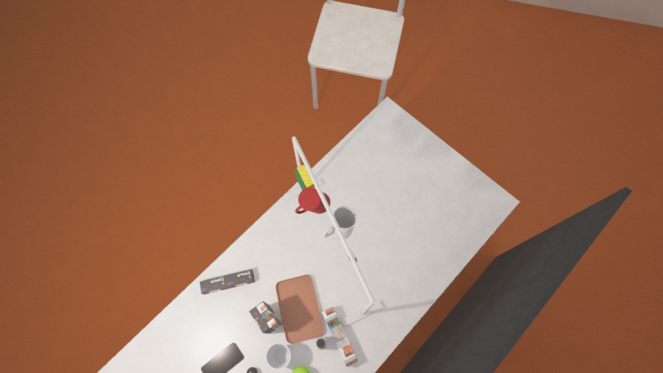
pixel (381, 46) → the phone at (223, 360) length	1.64 m.
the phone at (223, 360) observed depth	1.53 m.
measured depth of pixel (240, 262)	1.65 m.
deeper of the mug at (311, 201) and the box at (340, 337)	The box.
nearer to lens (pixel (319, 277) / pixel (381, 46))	Pixel (319, 277).
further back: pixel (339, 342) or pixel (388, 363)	Pixel (388, 363).
